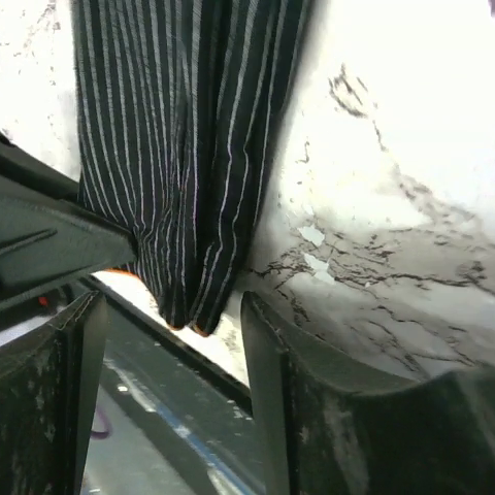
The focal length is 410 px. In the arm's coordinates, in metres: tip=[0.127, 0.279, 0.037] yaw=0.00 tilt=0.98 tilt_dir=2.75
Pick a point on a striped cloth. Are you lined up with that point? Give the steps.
Striped cloth: pixel (183, 79)
Where the gripper would land if lowered straight down: (194, 293)
Error right in the image ≈ -0.005 m
Error up in the image ≈ 0.076 m
Image right, in the arm's axes = (cos(yaw), sin(yaw)) = (cos(0.00), sin(0.00)) = (1.000, 0.000)
Image up, in the arm's axes = (-sin(yaw), cos(yaw)) = (0.000, 1.000)
Move = error right * image right + error up * image up = -0.005 * (1.000, 0.000) + 0.076 * (0.000, 1.000) = (-0.005, 0.076) m
Target = tip + move = (0.127, 0.279) + (-0.005, 0.076) = (0.122, 0.355) m
Distance to move = sqrt((-0.005)^2 + 0.076^2) = 0.076 m
Lined up (within 0.02 m)? 0.076 >= 0.02, so no
